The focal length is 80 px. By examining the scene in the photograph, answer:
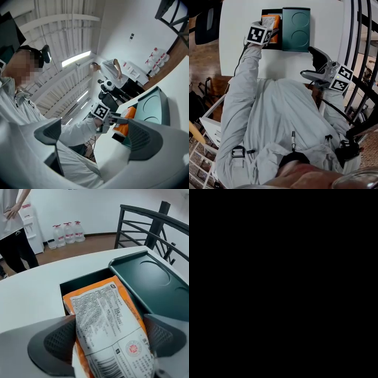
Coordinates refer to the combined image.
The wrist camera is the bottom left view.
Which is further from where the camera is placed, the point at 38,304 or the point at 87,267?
the point at 87,267

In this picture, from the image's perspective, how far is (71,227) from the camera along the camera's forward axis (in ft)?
5.65

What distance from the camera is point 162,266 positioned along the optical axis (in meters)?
0.18

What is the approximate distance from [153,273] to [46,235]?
2.44 metres

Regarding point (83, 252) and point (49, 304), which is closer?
point (49, 304)

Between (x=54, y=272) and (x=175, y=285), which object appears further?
(x=54, y=272)

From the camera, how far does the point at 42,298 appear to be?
21.1 cm

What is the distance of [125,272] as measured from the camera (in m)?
0.17

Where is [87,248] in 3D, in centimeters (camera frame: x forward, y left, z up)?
(181.3, 17.1, 82.1)

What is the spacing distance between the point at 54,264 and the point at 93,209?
2.30 m

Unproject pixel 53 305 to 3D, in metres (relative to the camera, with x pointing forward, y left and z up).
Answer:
(0.201, 0.106, -0.057)

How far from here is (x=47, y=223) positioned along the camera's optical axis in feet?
5.20

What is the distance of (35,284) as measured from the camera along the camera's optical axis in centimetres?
24.2

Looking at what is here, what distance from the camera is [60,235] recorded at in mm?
1682

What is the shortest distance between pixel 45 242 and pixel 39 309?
7.705 feet

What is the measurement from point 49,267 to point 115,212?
264.9 centimetres

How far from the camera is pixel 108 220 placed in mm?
1961
